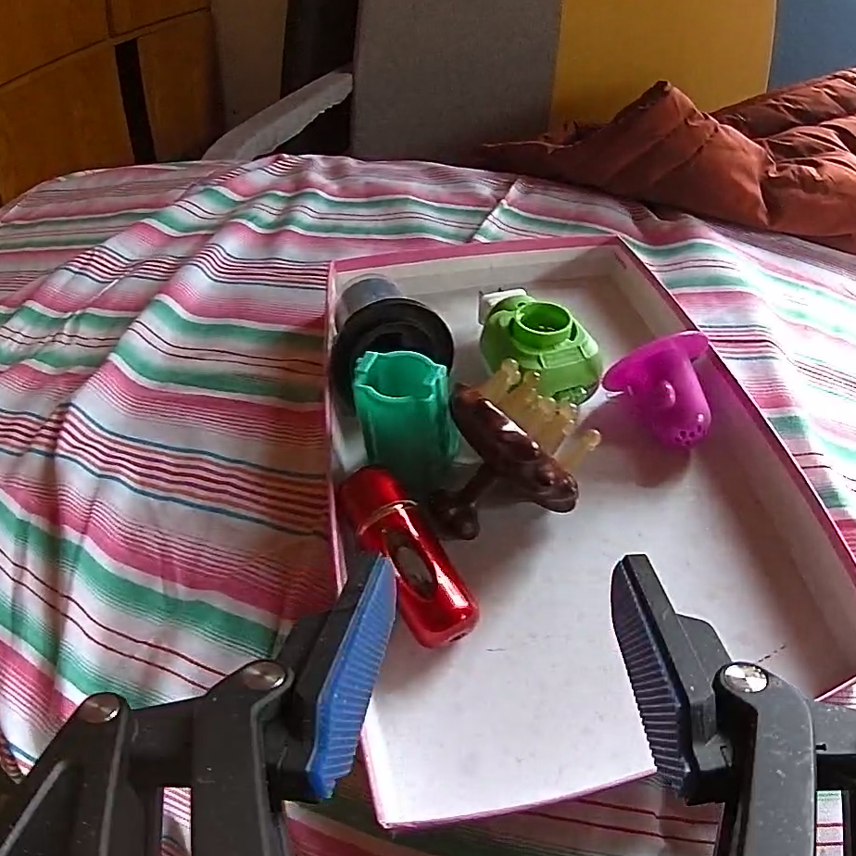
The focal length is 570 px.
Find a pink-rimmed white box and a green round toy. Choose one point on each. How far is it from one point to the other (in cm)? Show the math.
Pink-rimmed white box: at (517, 716), depth ≈ 17.6 cm
Green round toy: at (533, 332), depth ≈ 25.4 cm
Offset in the image plane ≈ 14.1 cm
Depth offset = 25.4 - 17.6 = 7.8 cm
Total distance = √(offset in the image plane² + depth offset²) = √(14.1² + 7.8²) = 16.1 cm
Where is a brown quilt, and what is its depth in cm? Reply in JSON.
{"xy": [837, 160], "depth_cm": 45.4}
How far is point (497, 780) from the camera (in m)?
0.16
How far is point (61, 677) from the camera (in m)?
0.16
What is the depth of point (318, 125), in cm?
95.4
